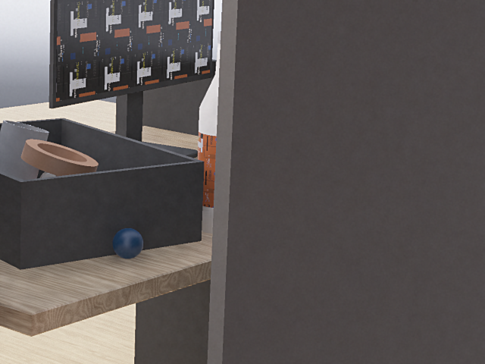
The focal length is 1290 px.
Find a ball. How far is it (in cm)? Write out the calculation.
Pixel: (127, 243)
Edge pixels: (117, 254), (138, 232)
Span in pixels = sqrt((138 - 117)^2 + (254 - 232)^2) = 30 px
Real span: about 4.2 cm
Depth = focal length * real span / span in pixels = 1290 * 4.2 / 30 = 180.6 cm
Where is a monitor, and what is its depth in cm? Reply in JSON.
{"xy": [127, 53], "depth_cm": 239.2}
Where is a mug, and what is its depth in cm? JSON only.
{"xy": [14, 147], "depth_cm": 197.6}
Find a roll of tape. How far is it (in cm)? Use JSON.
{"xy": [57, 158], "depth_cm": 183.4}
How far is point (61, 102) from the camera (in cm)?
223.4
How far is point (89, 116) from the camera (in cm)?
764.5
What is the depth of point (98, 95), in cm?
232.9
